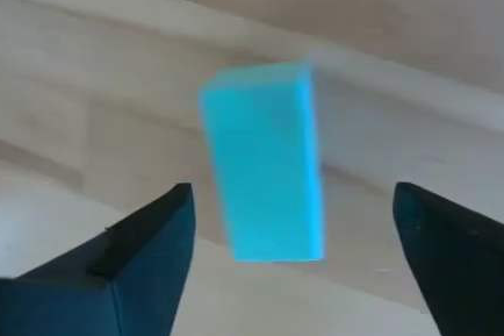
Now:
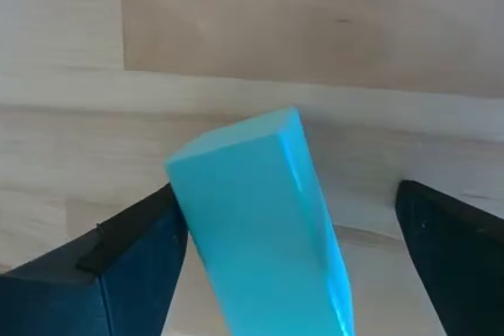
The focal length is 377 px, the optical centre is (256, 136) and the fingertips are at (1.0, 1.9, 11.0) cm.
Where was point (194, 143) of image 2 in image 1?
[223, 77]
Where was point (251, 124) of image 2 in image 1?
[273, 69]
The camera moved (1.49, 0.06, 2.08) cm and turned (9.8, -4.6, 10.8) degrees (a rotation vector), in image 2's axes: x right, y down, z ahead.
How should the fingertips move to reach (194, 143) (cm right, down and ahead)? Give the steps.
In image 1: (223, 77)
Lens distortion: small
Without the rotation = (223, 77) rotated by (-9.8, 4.6, -10.8) degrees = (249, 146)
Shift in x = 249 - 194 = 55 px
Pixels from centre = 249 - 256 = -7 px
Depth = (focal length * move right - pixels from centre * move ahead) / shift = (377 * 1.49 - (-7) * 2.08) / 55 = (561.73 - (-14.56)) / 55 = 576.29 / 55 = 10.5 cm
Right of the camera = (x - centre x) * depth / focal length = (194 - 256) * 10.5 / 377 = -1.7 cm
Down from the camera = (y - centre y) * depth / focal length = (143 - 136) * 10.5 / 377 = 0.2 cm
Offset = (right, down, depth) - fingertips = (-1.7, 0.2, 10.5) - (1.0, 1.9, 11.0) = (-2.7, -1.7, -0.5) cm
Would the fingertips close on that exact spot? maybe
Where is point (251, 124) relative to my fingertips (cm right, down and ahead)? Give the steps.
In image 1: (273, 69)
Lens distortion: small
Without the rotation = (273, 69) rotated by (-9.8, 4.6, -10.8) degrees = (296, 129)
Shift in x = 296 - 251 = 45 px
Pixels from centre = 296 - 256 = 40 px
Depth = (focal length * move right - pixels from centre * move ahead) / shift = (377 * 1.49 - 40 * 2.08) / 45 = (561.73 - 83.2) / 45 = 478.53 / 45 = 10.6 cm
Right of the camera = (x - centre x) * depth / focal length = (251 - 256) * 10.6 / 377 = -0.1 cm
Down from the camera = (y - centre y) * depth / focal length = (124 - 136) * 10.6 / 377 = -0.3 cm
Offset = (right, down, depth) - fingertips = (-0.1, -0.3, 10.6) - (1.0, 1.9, 11.0) = (-1.1, -2.2, -0.4) cm
Would the fingertips close on that exact spot? no
